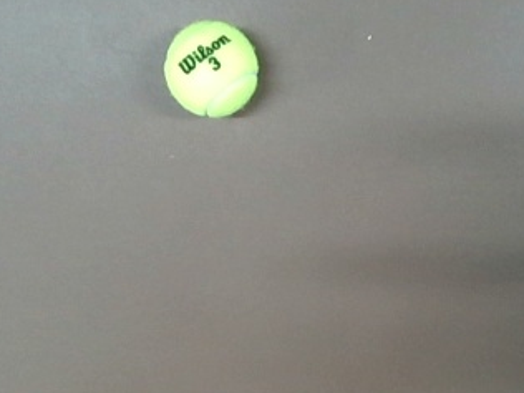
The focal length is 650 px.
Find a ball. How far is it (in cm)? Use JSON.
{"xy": [211, 60], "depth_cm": 45.6}
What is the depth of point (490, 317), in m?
0.577
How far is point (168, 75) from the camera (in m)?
0.469
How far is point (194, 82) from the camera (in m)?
0.462
